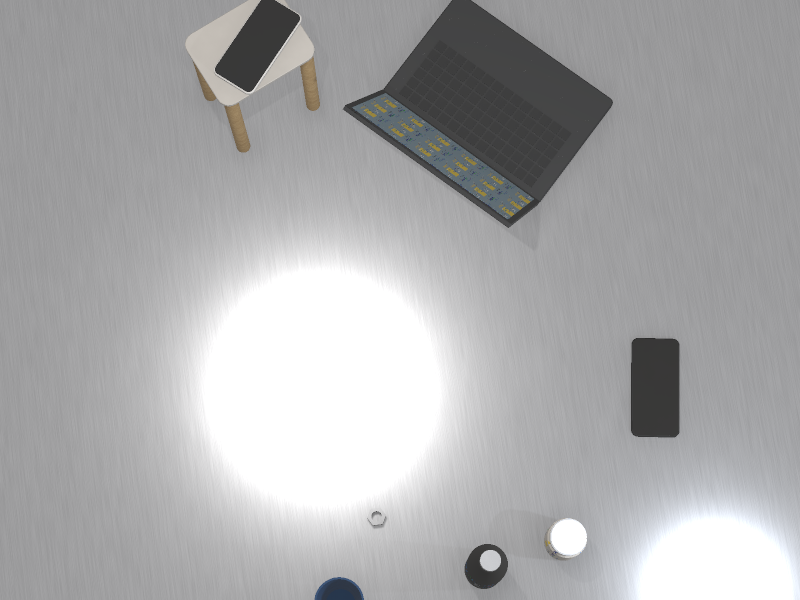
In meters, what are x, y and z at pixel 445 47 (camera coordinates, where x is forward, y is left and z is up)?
(3.227, -0.074, 0.409)

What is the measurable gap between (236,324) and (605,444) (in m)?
0.611

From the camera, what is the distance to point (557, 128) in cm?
320.1

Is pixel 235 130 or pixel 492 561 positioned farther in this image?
pixel 235 130

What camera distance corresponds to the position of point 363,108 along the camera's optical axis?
10.077ft

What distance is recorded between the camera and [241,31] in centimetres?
295.2

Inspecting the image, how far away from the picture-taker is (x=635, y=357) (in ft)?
10.287

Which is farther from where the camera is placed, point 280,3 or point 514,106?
point 514,106

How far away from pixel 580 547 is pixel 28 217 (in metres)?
1.020

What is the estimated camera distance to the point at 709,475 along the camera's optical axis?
3.109 meters

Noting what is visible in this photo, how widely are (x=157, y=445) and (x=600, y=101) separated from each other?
89.6cm

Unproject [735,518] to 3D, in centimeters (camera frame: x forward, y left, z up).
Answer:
(309.6, -52.1, -34.0)

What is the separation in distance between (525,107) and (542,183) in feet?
0.421

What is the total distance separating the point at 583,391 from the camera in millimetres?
3134

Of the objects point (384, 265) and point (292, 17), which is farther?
point (384, 265)

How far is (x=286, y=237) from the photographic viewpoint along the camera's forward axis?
3180mm

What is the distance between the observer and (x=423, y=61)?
3222 millimetres
